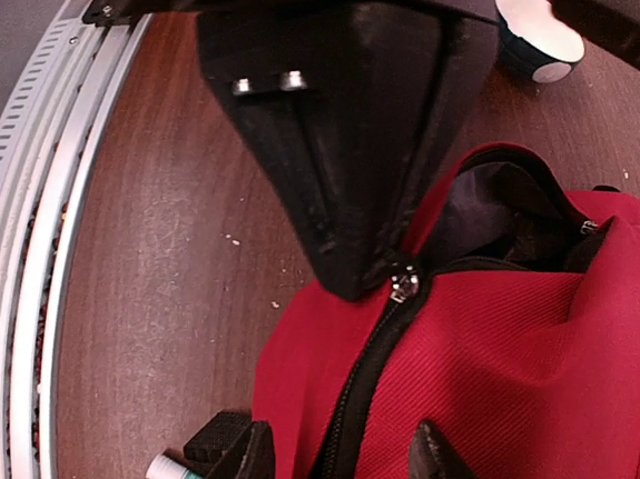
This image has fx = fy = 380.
### how about the spot at x=131, y=320, is it farther than 50 centimeters from the camera
(Y/N)
N.

### Is it the spot at x=106, y=450 or the spot at x=150, y=101 that's farther from the camera?
spot at x=150, y=101

### If you measured straight from the spot at x=106, y=450 to the spot at x=48, y=89 with a ruler, what would you get? (Unit: cm) Just the number.
31.5

### Which of the spot at x=254, y=127 and the spot at x=48, y=89 is the camera farther from?
spot at x=48, y=89

